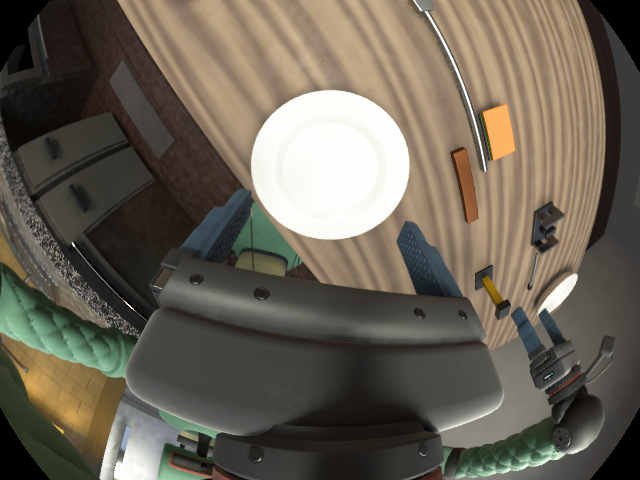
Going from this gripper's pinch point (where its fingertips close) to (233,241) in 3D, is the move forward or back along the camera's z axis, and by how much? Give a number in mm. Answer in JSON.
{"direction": "back", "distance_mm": 33}

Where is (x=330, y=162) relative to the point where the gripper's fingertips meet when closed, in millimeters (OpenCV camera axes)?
(11, -109, 184)

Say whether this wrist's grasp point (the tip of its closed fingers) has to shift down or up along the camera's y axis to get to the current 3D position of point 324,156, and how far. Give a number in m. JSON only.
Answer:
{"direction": "up", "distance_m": 0.117}

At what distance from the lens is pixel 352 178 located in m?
0.350

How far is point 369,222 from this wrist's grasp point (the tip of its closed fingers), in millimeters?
248

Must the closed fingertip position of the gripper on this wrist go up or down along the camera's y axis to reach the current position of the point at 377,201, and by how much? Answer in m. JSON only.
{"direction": "up", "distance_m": 0.050}

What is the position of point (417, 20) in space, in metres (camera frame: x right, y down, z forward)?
(0.150, -0.337, 0.186)

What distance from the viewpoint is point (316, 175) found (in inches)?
13.77

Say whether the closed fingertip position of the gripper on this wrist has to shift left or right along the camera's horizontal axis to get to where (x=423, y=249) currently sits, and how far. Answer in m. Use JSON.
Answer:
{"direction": "right", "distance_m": 0.057}

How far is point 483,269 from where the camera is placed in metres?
0.468

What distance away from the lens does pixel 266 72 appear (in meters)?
0.254

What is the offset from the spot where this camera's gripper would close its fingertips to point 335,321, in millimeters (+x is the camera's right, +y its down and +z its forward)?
(-2, 39, -95)

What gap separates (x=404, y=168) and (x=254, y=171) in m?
0.245

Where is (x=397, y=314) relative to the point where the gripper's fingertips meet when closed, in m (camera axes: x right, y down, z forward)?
(0.018, 0.040, -0.090)

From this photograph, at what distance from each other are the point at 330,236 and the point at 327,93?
0.813 ft

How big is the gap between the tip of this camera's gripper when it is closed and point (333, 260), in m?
0.316

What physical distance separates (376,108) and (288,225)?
24.9 centimetres

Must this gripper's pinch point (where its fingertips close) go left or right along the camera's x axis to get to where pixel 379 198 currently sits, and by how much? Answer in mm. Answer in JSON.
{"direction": "right", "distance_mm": 96}

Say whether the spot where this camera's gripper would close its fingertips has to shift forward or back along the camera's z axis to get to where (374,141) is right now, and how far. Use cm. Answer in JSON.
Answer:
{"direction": "forward", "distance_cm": 15.5}

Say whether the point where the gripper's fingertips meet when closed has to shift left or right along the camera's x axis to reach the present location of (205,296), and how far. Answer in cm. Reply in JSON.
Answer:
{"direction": "left", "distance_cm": 3.8}
